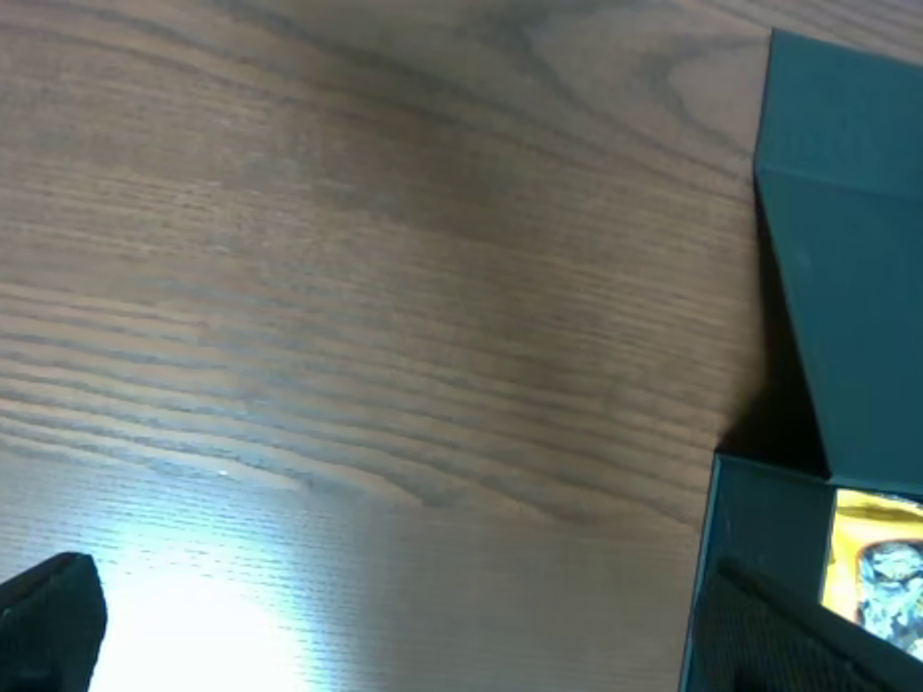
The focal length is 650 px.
In which direction and by how much should the end effector translate sideways to align with the lid seen at (x=892, y=146), in inches? -> From here, 11.6 inches right.
wrist camera vertical offset from the gripper's centerline to the lid seen at (x=892, y=146)
(Unit: inches) -> I'd say 0.8 inches up.
How far ahead, along the approach direction, is the lid seen at (x=892, y=146) from the gripper fingers, in inches? -> Approx. 12.8 inches.
